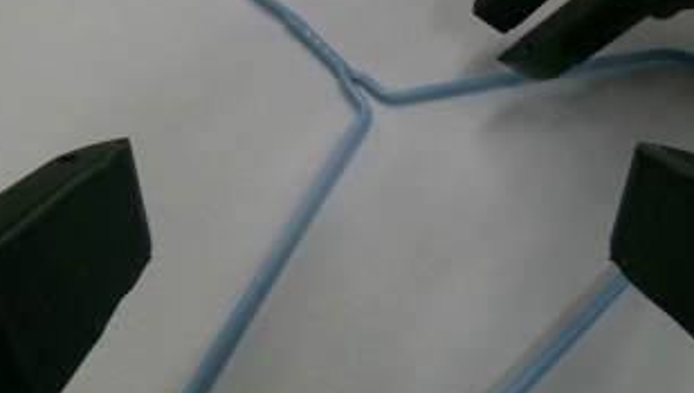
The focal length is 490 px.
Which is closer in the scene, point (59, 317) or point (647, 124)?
point (59, 317)

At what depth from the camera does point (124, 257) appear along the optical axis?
8.3cm

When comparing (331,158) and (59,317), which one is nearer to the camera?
(59,317)

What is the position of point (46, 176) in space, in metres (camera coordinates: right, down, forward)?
(-0.045, -0.003, 0.073)

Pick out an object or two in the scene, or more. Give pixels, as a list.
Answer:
- wire (270, 272)

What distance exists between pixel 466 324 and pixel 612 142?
3.80 inches

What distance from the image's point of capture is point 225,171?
0.165 metres

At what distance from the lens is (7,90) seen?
0.172m

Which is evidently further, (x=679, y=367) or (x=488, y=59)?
(x=488, y=59)

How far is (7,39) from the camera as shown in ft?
0.596

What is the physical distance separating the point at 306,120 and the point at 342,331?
7.6cm

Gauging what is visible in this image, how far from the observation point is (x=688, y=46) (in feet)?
0.701

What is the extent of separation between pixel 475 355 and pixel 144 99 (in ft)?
0.463

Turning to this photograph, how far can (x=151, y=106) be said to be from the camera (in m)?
0.174

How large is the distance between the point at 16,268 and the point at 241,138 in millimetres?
116

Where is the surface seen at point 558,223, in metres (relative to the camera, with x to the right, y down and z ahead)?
(0.074, 0.009, 0.169)

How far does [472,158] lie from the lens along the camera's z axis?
17.7 centimetres

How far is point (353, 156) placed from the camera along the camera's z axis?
17.3 cm
